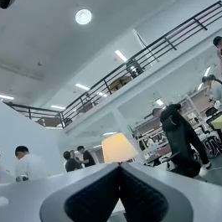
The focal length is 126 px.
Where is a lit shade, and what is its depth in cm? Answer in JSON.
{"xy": [119, 148], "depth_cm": 66.3}
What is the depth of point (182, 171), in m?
1.223
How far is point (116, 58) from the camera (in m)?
6.308
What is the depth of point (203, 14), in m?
3.421
